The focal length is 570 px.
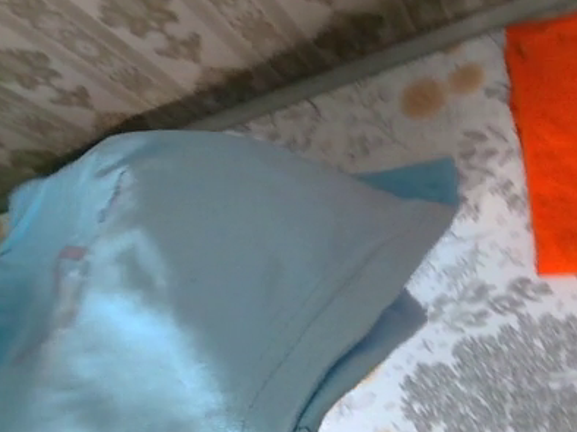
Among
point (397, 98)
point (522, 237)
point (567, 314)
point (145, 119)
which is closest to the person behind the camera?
point (567, 314)

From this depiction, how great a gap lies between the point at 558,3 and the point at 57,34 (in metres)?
0.435

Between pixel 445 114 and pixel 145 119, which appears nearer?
pixel 445 114

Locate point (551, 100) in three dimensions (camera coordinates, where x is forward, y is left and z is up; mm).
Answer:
(442, -200, 88)

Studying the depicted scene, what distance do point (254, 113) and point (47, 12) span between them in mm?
217

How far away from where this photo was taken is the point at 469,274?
463 mm

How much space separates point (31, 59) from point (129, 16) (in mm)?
112

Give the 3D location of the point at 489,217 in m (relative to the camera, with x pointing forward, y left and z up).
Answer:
(0.469, -0.164, -0.002)

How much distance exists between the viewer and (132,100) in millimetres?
616

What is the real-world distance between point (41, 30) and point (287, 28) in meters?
0.217

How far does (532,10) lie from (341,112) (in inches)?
7.31

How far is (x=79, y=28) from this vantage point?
504 mm

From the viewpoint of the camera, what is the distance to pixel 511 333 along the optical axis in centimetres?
43.7

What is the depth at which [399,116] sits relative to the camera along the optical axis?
53.0cm

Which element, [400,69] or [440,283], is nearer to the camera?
[440,283]

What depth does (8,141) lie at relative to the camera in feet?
2.174

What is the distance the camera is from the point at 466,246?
471mm

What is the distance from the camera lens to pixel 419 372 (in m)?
0.460

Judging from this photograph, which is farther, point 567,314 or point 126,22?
point 126,22

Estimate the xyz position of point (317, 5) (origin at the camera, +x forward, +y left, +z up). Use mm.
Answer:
(510, -25, 183)

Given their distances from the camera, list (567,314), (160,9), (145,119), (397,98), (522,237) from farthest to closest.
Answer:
(145,119), (397,98), (160,9), (522,237), (567,314)

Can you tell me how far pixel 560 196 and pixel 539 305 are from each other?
0.273 feet

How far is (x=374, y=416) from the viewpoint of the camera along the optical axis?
46.7 centimetres
